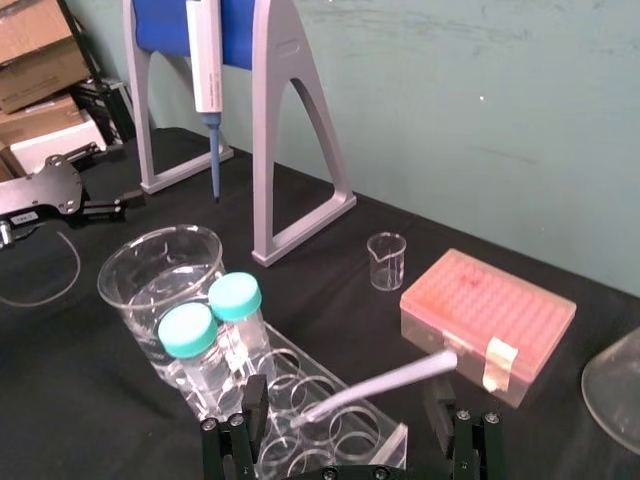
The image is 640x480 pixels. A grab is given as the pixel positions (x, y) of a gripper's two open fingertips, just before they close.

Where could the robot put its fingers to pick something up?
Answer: [[358, 266], [414, 266]]

